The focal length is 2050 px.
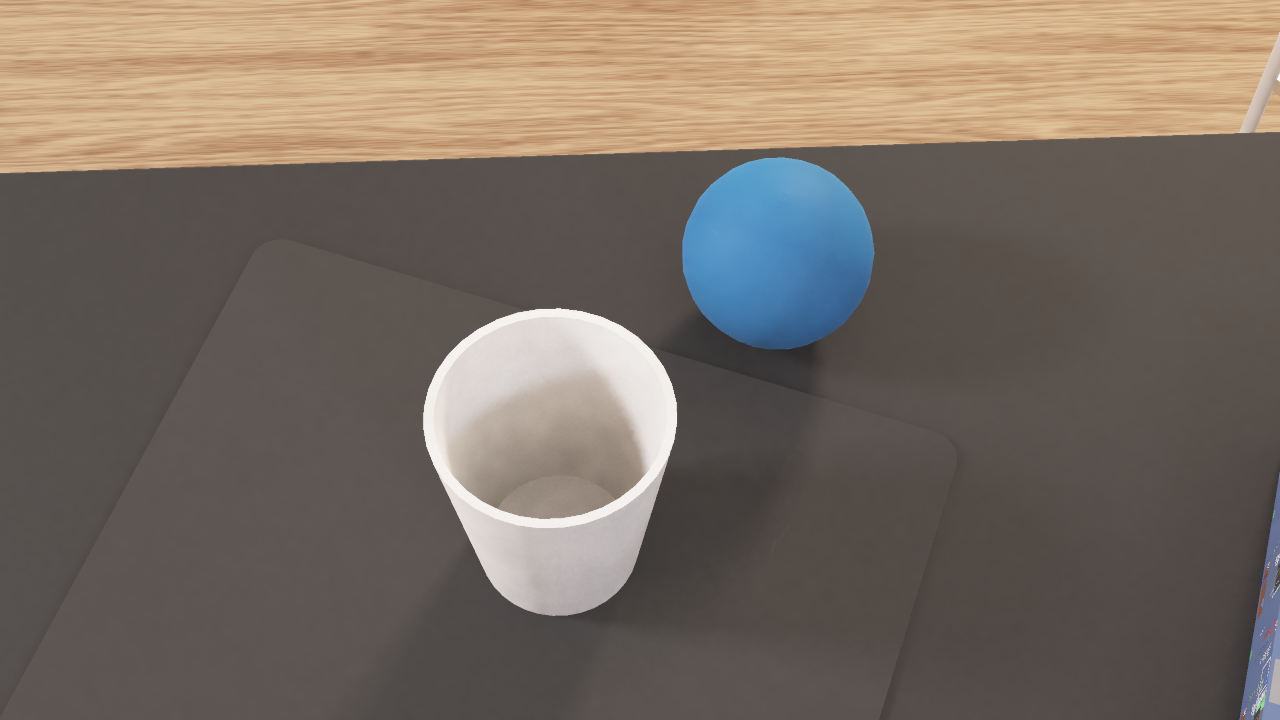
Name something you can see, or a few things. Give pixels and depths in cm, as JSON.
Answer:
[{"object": "cup", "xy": [552, 452], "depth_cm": 68.8}]

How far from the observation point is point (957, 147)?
2.557 feet

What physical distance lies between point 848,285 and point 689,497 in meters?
0.090

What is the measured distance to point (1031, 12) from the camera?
189.7 centimetres

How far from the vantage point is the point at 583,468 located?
0.692m

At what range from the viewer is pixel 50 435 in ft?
2.337

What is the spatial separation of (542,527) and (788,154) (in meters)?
0.237

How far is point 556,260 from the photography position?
752 millimetres

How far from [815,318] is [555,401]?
0.310ft

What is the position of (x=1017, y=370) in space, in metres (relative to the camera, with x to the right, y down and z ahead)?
(0.134, 0.004, 0.727)

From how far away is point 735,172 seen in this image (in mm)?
701

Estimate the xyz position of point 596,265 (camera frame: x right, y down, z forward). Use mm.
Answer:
(-16, -35, 751)

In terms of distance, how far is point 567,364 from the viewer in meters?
0.652

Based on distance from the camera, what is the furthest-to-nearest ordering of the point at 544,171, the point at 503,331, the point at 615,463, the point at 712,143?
the point at 712,143 > the point at 544,171 > the point at 615,463 > the point at 503,331

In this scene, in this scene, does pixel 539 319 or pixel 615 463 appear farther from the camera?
pixel 615 463

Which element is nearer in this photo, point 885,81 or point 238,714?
point 238,714

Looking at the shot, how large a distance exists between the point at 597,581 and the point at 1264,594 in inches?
8.64

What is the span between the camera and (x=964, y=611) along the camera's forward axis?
678mm
